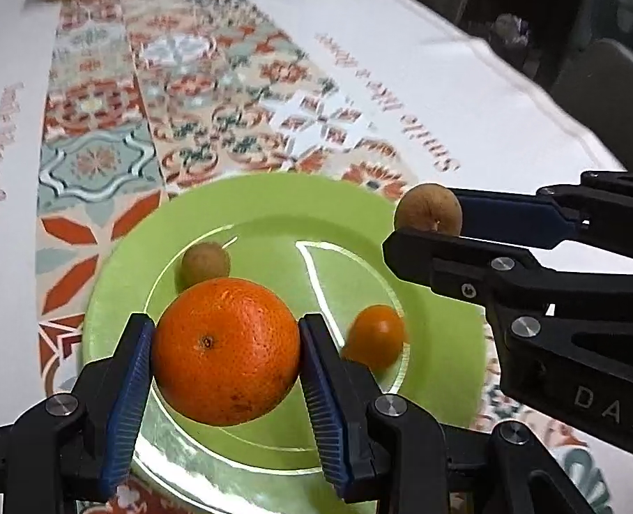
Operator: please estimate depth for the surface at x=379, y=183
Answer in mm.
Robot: 325 mm.
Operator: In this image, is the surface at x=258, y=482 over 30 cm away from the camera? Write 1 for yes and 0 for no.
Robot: 0
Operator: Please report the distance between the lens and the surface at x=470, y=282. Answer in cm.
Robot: 11.5 cm.
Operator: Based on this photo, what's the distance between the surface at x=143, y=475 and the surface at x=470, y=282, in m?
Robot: 0.150 m.
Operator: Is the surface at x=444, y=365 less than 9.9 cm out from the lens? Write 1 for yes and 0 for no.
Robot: 0
